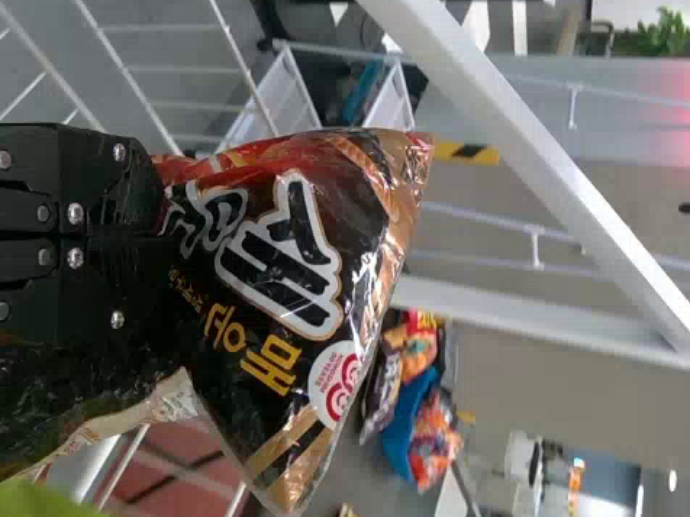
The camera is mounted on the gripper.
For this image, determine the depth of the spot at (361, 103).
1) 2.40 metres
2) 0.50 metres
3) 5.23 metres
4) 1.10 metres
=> 1) 2.40 metres
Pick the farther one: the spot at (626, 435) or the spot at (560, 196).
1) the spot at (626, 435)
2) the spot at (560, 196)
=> 1) the spot at (626, 435)
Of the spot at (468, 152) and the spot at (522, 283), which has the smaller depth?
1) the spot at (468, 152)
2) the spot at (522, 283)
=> 2) the spot at (522, 283)
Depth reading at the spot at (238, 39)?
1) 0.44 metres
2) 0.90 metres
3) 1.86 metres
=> 3) 1.86 metres
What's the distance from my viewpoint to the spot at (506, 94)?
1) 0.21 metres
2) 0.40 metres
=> 1) 0.21 metres
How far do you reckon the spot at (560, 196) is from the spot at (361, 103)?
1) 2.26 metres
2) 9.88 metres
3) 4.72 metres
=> 1) 2.26 metres
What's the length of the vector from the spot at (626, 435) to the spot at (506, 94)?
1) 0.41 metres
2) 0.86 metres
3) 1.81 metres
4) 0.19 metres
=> 3) 1.81 metres
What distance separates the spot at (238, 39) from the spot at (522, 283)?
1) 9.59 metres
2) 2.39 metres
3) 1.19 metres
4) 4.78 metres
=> 3) 1.19 metres
